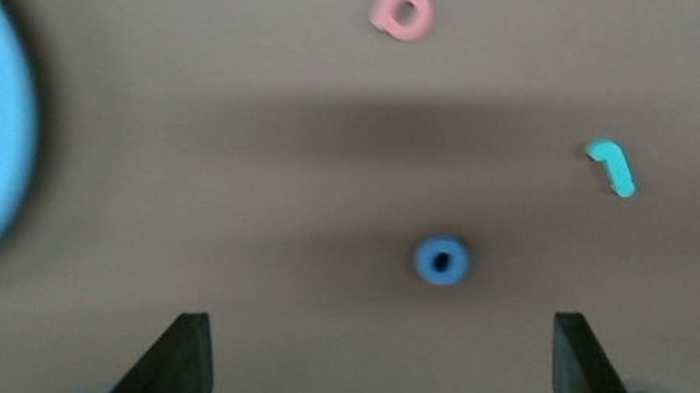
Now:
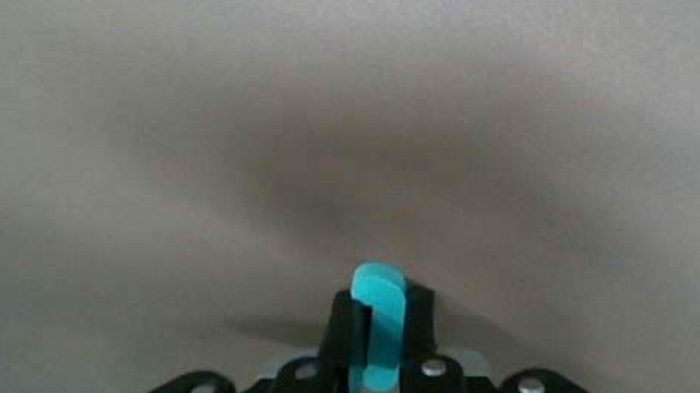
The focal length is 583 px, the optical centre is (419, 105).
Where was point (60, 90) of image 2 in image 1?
[429, 112]
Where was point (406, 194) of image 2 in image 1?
[606, 90]
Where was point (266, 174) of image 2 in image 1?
[537, 110]
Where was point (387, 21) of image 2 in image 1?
[566, 13]
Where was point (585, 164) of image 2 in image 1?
[683, 39]
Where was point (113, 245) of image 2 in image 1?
[478, 176]
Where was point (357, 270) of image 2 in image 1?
[598, 137]
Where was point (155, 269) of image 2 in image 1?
[502, 179]
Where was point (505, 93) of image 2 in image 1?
[633, 22]
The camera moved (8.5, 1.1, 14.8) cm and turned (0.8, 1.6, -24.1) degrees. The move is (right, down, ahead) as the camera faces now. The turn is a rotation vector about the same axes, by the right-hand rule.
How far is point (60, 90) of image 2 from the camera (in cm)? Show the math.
Same point in image 1: (429, 112)
Lens distortion: small
With the camera's turn undone = (429, 112) rotated by (-0.8, -1.6, 24.1) degrees = (408, 120)
Shift in x = 408 - 60 = 348 px
Pixels from centre = 408 - 419 = -11 px
Depth = (focal length * move right - pixels from centre * move ahead) / shift = (583 * 8.5 - (-11) * 14.8) / 348 = (4955.5 - (-162.8)) / 348 = 5118.3 / 348 = 14.7 cm
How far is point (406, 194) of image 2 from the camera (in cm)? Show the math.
Same point in image 1: (606, 90)
Lens distortion: small
With the camera's turn undone = (606, 90) rotated by (-0.8, -1.6, 24.1) degrees = (577, 172)
Shift in x = 577 - 406 = 171 px
Pixels from centre = 577 - 419 = 158 px
Depth = (focal length * move right - pixels from centre * move ahead) / shift = (583 * 8.5 - 158 * 14.8) / 171 = (4955.5 - 2338.4) / 171 = 2617.1 / 171 = 15.3 cm
